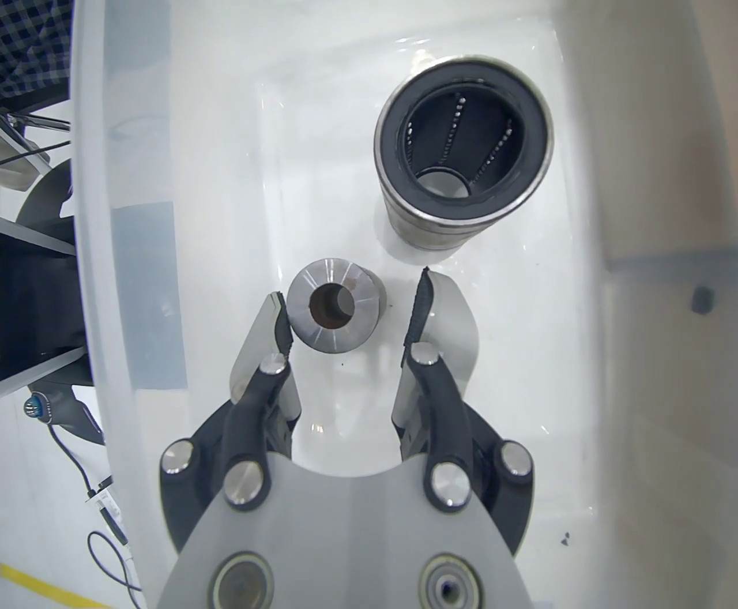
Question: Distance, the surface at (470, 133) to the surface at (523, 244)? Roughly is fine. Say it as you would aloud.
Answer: three inches

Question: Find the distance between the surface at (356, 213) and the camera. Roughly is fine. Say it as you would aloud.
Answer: six inches

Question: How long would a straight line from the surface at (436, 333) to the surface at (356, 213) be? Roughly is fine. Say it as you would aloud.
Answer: three inches

